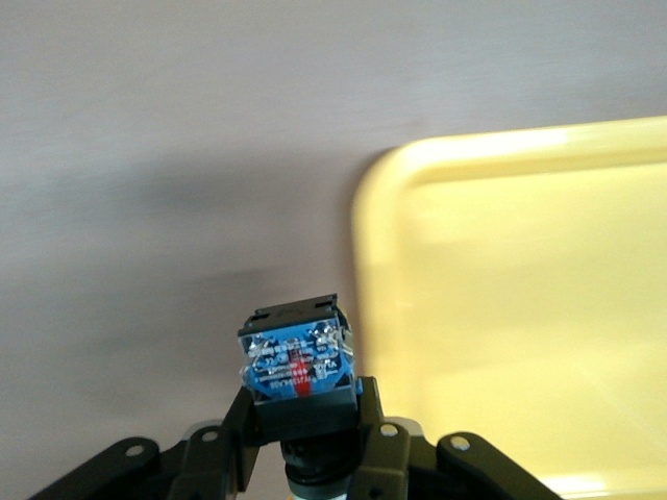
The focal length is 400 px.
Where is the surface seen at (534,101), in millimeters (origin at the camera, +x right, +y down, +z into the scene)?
(104, -79, 210)

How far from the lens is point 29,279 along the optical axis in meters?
0.230

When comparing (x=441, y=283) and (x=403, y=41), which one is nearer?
(x=403, y=41)

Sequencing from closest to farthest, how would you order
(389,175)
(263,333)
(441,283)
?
(263,333) → (389,175) → (441,283)

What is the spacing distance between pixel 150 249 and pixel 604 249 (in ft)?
0.849

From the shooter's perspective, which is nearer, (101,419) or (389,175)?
(389,175)

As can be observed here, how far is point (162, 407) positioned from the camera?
25.1 cm

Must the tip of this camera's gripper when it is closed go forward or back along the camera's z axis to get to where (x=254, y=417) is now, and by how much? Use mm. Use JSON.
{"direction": "back", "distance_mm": 26}

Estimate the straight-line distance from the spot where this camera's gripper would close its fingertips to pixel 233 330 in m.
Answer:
0.092

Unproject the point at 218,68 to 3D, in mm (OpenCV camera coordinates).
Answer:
(-60, -94, 205)

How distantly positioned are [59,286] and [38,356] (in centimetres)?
4.9

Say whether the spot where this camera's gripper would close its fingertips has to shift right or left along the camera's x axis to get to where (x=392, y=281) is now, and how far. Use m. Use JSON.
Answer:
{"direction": "right", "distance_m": 0.042}

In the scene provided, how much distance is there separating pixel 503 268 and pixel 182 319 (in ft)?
0.621

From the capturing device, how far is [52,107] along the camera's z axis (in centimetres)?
20.9

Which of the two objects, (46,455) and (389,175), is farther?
(46,455)

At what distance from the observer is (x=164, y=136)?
21.3 cm

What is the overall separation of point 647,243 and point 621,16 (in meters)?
0.122

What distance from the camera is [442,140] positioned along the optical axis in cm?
19.2

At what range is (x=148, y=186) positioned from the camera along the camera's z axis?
21.9cm

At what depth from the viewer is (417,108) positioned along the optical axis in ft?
0.690

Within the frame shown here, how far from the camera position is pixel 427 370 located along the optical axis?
0.246 m

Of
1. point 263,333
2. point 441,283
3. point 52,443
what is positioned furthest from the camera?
point 52,443

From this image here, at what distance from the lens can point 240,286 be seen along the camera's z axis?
0.764 ft

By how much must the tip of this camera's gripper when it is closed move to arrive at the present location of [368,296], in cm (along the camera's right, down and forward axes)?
(2.8, -3.6, 5.1)

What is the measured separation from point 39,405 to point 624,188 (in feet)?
1.218

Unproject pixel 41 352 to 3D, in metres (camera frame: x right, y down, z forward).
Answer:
(-0.178, 0.061, 0.241)

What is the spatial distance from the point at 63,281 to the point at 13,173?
64 millimetres
